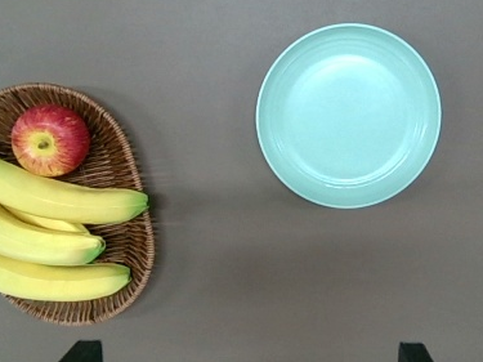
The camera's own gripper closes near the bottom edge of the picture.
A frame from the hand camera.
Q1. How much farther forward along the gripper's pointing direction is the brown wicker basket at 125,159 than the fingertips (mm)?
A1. 384

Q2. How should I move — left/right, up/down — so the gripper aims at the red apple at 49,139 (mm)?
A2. left 226; up 57

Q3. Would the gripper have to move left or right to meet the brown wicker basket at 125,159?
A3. left

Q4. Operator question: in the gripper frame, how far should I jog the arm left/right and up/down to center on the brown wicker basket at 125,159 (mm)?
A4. left 163; up 34

